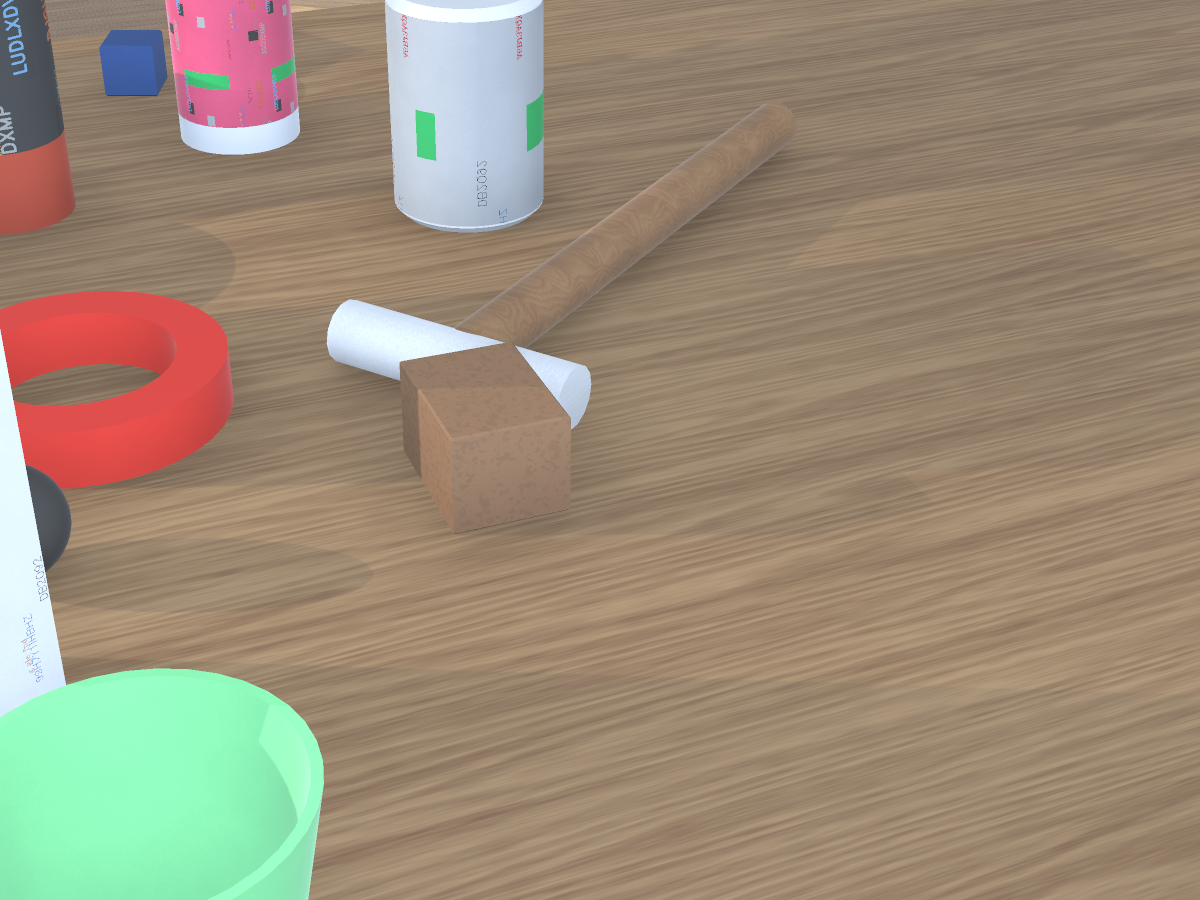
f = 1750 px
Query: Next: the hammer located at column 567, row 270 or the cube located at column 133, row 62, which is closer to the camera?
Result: It looks like the hammer is nearer.
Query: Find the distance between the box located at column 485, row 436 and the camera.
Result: 61.0 centimetres from the camera.
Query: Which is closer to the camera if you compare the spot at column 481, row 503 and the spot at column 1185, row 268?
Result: The spot at column 481, row 503 is nearer the lens.
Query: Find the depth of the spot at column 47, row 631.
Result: Looks like 51.0 centimetres.
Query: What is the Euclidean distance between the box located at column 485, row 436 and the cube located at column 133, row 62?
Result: About 48.6 centimetres apart.
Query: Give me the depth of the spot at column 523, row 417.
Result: It's 61.8 centimetres away.
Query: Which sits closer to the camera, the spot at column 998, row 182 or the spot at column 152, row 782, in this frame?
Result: The spot at column 152, row 782 is the nearer one.
